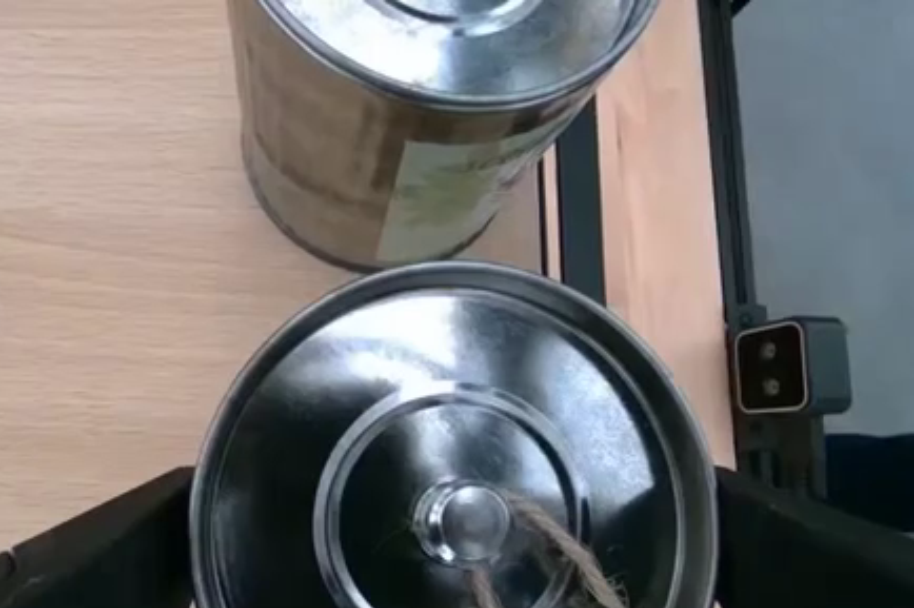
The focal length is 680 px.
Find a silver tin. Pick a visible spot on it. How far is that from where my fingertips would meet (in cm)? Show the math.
Where the fingertips would meet: pixel (456, 504), depth ≈ 11.0 cm
Silver tin: pixel (455, 390), depth ≈ 9.5 cm
Ahead = object depth − fingertip depth = 9.5 − 11.0 = -1.5 cm
Right of the fingertips ≈ -0.1 cm
Down from the fingertips ≈ -1.8 cm
Distance = √(ahead² + right² + down²) = √((-1.5)² + (-0.1)² + (-1.8)²) = 2.3 cm
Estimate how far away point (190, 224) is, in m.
0.185
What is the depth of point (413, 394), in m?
0.094
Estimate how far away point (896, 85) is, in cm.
133.2
